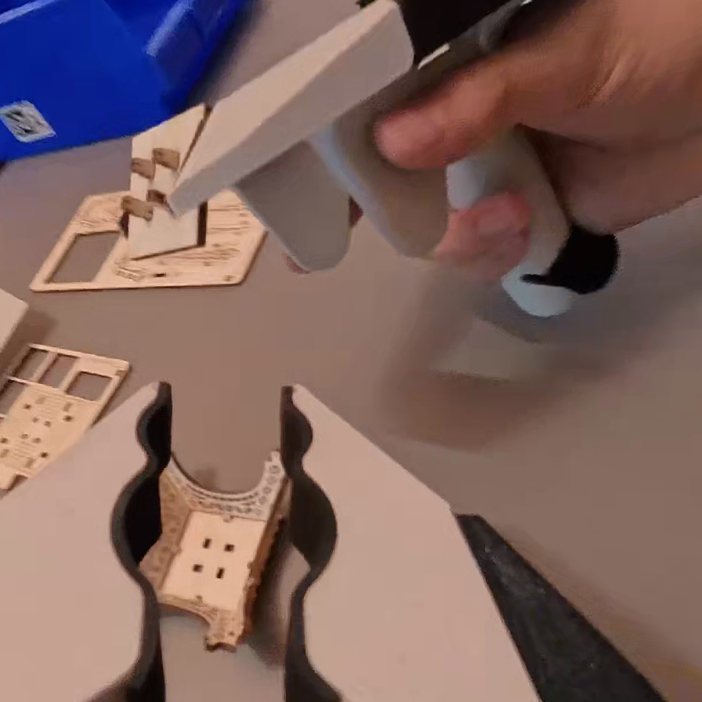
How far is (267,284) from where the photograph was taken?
34.0 centimetres

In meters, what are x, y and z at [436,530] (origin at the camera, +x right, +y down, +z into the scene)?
(0.012, 0.027, 0.094)

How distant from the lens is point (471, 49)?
183 millimetres

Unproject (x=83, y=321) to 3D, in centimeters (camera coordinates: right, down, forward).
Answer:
(-16.4, -1.7, 36.8)

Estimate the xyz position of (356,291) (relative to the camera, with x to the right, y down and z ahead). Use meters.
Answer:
(-0.001, -0.025, 0.317)

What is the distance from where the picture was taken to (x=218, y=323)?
33.0 centimetres

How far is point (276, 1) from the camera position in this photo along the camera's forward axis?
56.1 centimetres

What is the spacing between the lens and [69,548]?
79 millimetres

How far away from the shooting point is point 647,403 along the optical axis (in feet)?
0.79

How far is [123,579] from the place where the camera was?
75 mm

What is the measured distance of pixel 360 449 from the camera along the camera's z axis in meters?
0.11

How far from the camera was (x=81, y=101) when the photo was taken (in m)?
0.48
